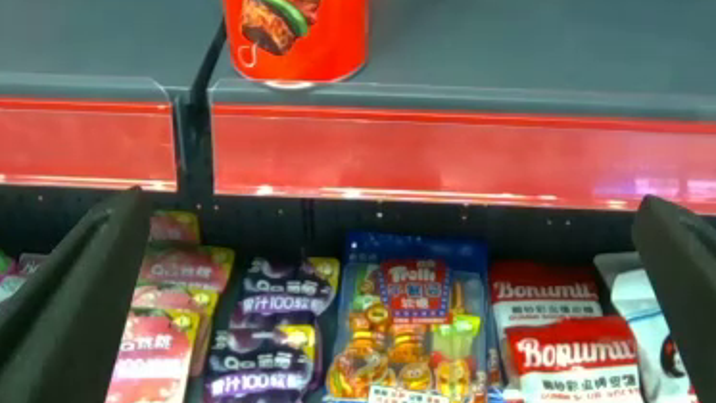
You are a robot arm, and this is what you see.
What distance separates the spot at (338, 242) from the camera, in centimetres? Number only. 71.9
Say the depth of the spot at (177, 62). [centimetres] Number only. 30.3
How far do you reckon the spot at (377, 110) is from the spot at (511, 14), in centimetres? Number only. 11.2
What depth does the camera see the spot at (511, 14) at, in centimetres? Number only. 34.0
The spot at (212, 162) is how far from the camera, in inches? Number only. 11.7
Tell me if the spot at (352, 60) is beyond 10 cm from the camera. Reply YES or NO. YES
